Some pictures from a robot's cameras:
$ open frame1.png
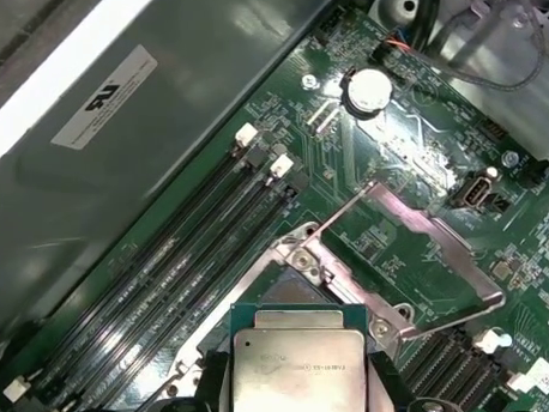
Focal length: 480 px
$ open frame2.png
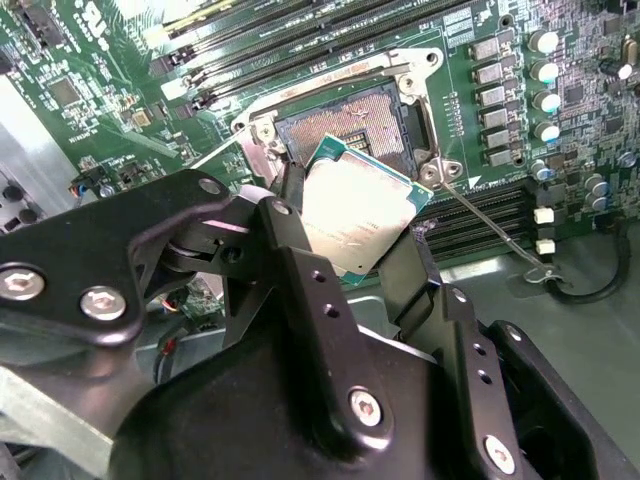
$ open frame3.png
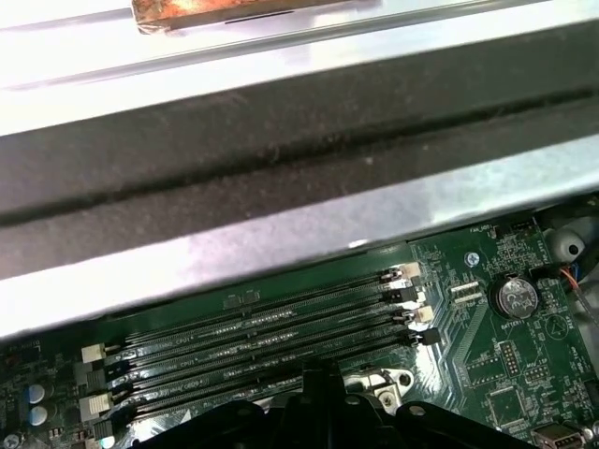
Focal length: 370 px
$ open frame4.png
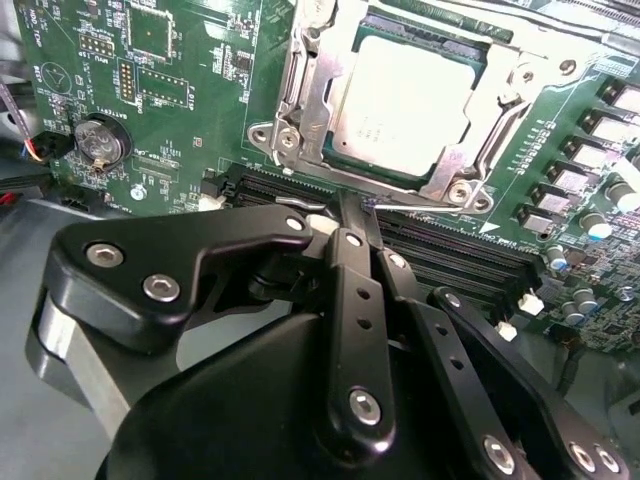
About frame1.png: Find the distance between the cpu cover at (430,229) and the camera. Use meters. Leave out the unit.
0.220
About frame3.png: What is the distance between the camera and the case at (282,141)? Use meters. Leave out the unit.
0.036
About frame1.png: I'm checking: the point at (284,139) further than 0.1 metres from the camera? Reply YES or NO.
YES
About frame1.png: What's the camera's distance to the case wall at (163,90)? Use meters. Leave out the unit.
0.137
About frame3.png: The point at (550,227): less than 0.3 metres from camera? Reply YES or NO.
YES
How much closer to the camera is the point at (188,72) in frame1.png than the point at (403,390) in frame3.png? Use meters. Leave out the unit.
0.033
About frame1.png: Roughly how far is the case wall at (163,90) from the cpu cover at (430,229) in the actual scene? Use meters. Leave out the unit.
0.141
